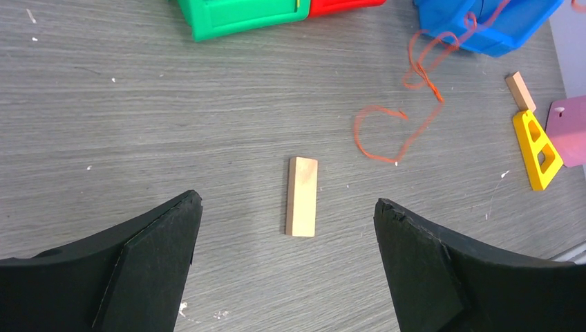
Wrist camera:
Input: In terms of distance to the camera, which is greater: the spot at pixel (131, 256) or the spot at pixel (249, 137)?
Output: spot at pixel (249, 137)
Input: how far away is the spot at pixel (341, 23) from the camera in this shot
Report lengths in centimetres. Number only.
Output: 35.8
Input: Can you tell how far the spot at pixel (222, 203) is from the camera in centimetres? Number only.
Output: 26.3
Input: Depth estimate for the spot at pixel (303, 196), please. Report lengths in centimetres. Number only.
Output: 28.5
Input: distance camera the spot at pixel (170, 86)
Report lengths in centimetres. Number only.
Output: 25.7
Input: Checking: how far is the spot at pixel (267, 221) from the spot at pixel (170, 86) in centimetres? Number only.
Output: 14.8
